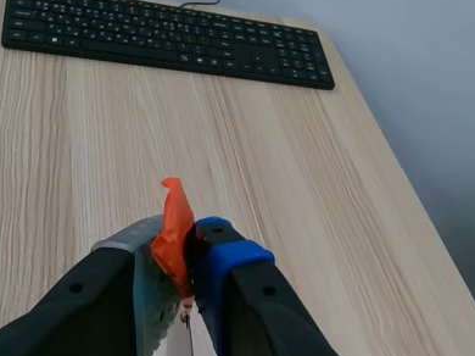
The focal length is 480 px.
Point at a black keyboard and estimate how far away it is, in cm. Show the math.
Position in the image: (166, 33)
Endpoints: (3, 12), (325, 54)
Span in pixels = √((325 − 3)² + (54 − 12)²) = 325 px
True span ≈ 41.4 cm
Distance from the camera = focal length × true span ÷ span in pixels = 480 × 41.4 ÷ 325 = 61.1 cm
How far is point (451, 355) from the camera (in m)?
0.448
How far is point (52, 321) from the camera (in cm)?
7.8
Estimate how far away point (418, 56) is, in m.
0.702
